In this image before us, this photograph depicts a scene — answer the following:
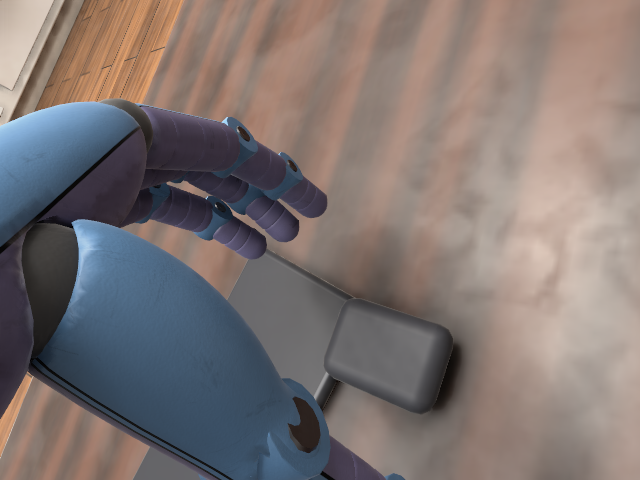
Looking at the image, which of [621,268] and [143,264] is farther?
[621,268]

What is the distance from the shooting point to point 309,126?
0.306 meters

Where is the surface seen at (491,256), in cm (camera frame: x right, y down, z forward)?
(6.8, 0.7, 20.6)

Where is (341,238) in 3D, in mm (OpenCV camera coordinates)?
(11, -1, 259)

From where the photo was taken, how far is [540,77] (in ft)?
0.723

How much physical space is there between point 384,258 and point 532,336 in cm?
7.5

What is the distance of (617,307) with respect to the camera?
0.171 meters

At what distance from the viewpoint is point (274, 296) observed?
26.3cm

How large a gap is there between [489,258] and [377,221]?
0.060 meters

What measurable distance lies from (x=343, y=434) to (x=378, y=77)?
0.185m

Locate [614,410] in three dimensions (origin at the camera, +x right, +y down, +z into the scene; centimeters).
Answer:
(9.2, 5.3, 16.2)

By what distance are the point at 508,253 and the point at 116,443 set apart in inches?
10.11

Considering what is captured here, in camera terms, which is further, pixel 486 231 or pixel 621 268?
pixel 486 231

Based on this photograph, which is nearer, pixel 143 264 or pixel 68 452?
pixel 143 264

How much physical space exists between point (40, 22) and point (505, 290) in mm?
2535

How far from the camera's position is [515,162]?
0.701 feet

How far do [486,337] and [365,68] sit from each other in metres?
0.170

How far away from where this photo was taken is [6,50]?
210.4 centimetres

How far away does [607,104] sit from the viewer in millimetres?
198

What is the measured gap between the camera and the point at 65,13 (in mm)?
2315

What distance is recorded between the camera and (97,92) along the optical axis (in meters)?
1.850

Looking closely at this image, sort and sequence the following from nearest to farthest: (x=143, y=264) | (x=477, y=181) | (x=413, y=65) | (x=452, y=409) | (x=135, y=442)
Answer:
(x=143, y=264) → (x=452, y=409) → (x=477, y=181) → (x=413, y=65) → (x=135, y=442)

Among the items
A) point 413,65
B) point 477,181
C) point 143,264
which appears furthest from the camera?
point 413,65
